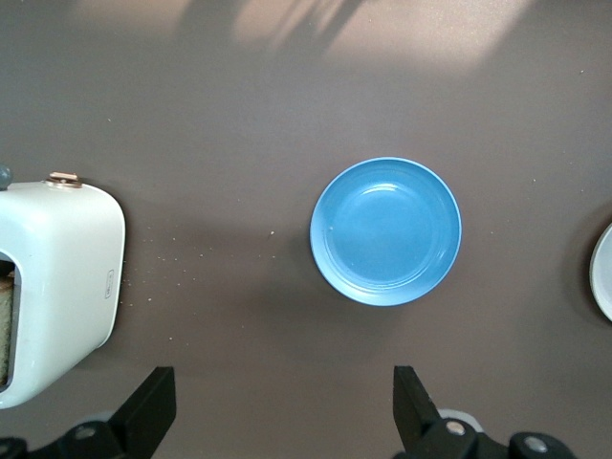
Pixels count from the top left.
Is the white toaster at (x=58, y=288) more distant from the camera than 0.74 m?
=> no
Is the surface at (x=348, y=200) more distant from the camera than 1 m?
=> no
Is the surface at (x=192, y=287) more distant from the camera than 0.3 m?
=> yes
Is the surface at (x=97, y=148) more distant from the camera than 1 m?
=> no
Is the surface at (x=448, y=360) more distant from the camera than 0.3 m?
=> yes
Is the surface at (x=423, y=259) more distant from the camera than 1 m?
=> no
